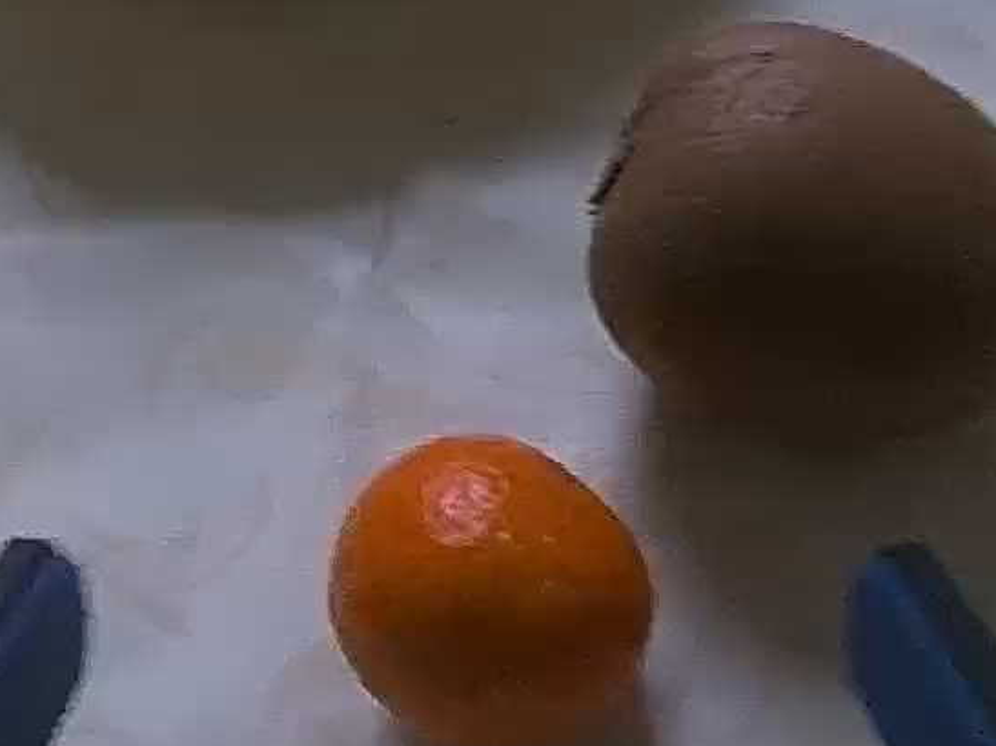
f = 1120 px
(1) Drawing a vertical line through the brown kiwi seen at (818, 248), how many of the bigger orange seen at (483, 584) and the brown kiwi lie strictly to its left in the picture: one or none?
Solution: One
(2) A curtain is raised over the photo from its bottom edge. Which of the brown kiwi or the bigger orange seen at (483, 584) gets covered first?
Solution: The bigger orange
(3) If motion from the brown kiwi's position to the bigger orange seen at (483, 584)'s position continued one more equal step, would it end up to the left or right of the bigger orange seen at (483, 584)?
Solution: Left
